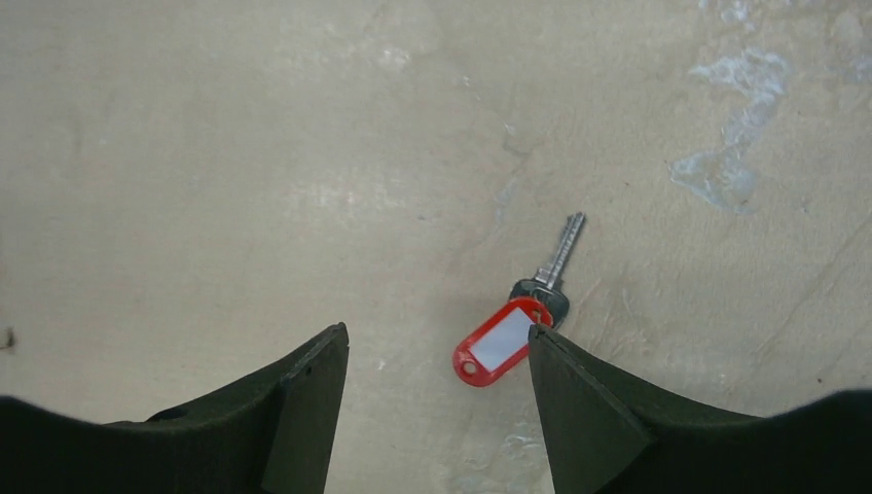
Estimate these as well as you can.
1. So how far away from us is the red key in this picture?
The estimated depth of the red key from the camera is 189 millimetres.
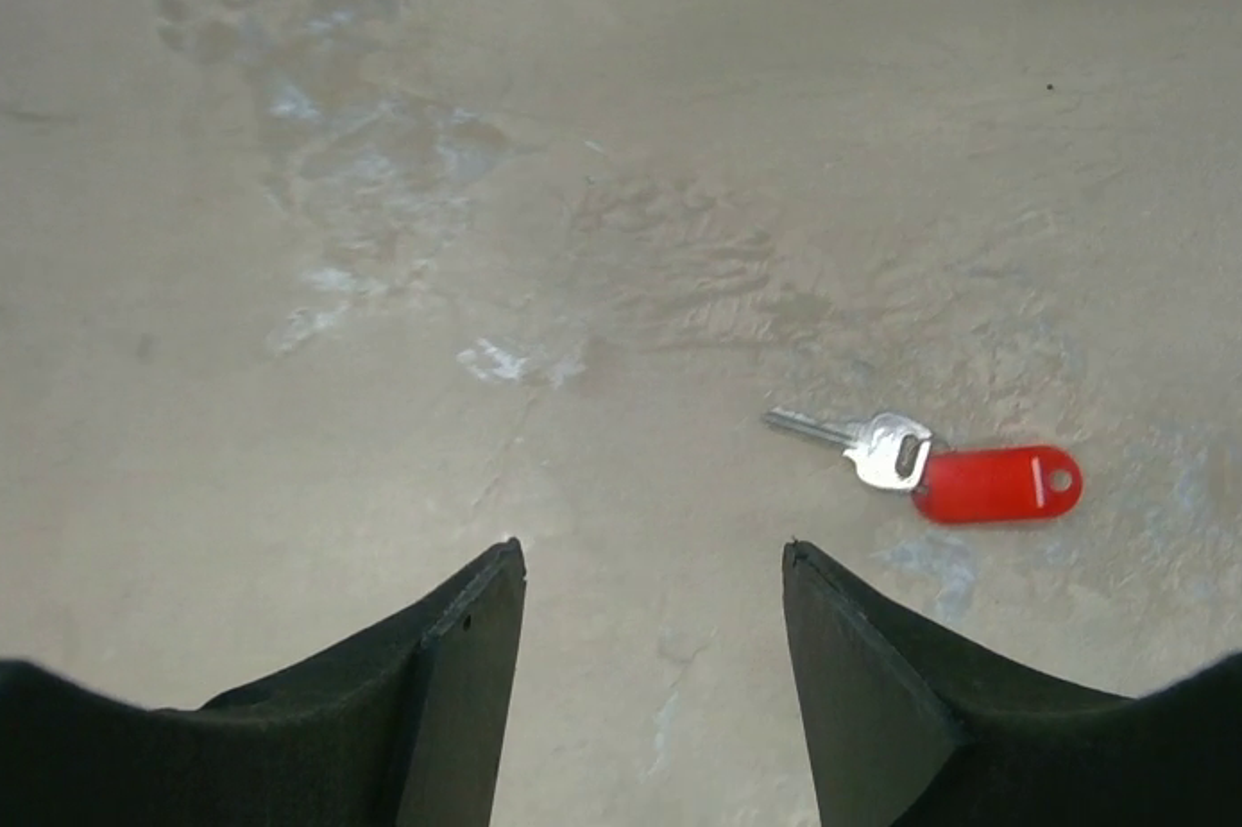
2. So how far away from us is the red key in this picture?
The estimated depth of the red key from the camera is 230 millimetres.
